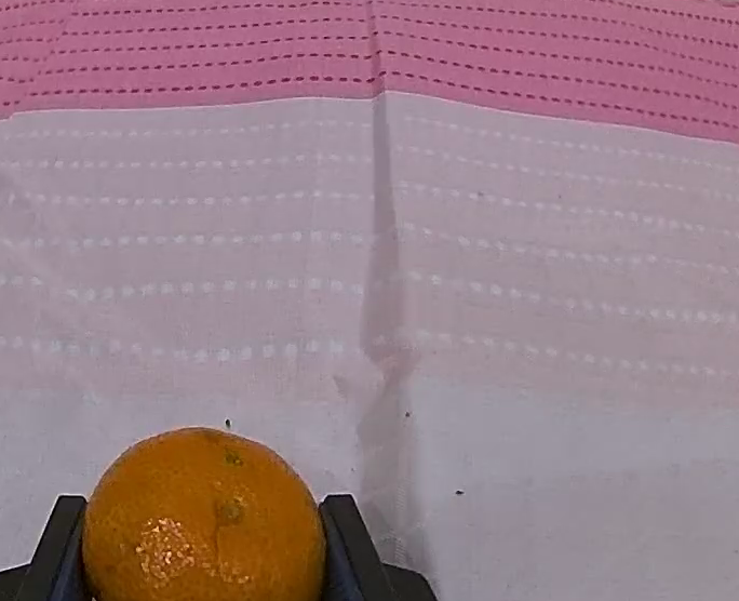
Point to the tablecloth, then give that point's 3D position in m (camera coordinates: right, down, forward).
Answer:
[582, 371], at (0.052, 0.016, 0.155)

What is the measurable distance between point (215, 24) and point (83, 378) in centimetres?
19.7

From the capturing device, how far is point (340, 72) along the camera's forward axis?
24.8 centimetres

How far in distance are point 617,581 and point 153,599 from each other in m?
0.09

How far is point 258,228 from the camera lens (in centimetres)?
18.4

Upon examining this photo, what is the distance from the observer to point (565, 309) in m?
0.17

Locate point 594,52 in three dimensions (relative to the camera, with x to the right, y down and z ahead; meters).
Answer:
(0.107, -0.110, 0.276)

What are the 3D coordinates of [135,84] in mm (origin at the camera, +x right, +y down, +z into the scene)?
(-88, -87, 242)

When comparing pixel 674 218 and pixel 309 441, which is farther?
pixel 674 218

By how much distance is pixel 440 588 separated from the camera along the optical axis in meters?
0.12

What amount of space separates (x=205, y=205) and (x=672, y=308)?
0.14m

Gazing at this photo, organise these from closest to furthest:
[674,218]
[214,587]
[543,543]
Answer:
1. [214,587]
2. [543,543]
3. [674,218]

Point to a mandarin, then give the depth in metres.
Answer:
(203,548), 0.087 metres

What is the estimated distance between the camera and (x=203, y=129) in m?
0.22

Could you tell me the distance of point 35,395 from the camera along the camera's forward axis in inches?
5.55

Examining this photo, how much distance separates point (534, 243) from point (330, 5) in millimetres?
172

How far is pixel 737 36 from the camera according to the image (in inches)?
12.13

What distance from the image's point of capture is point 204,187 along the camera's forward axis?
197 millimetres
